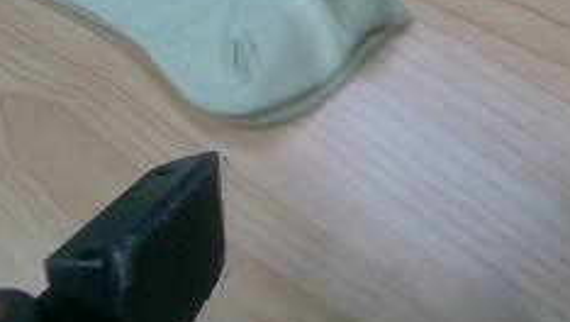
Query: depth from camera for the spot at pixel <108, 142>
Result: 17.6 centimetres
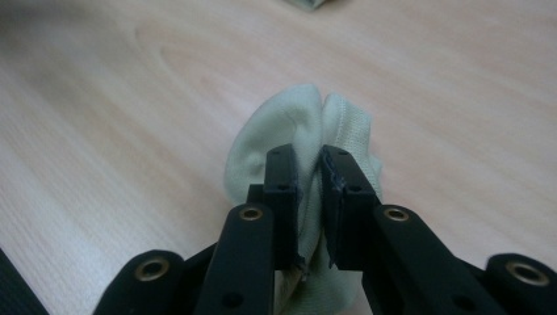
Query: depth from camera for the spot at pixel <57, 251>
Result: 12.1 centimetres
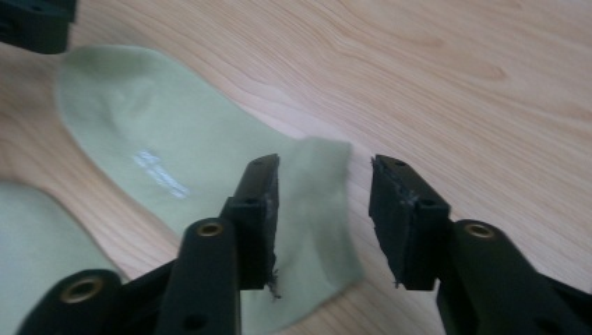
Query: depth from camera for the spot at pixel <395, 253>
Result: 8.3 centimetres
